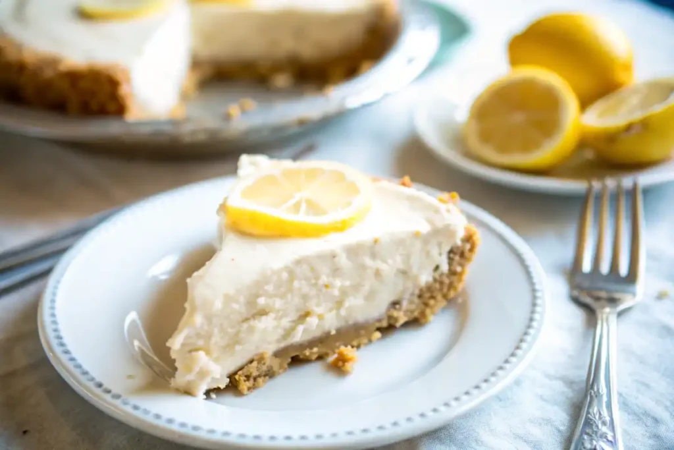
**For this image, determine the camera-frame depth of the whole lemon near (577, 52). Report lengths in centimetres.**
59.5 centimetres

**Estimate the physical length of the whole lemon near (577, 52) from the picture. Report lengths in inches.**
2.8 inches

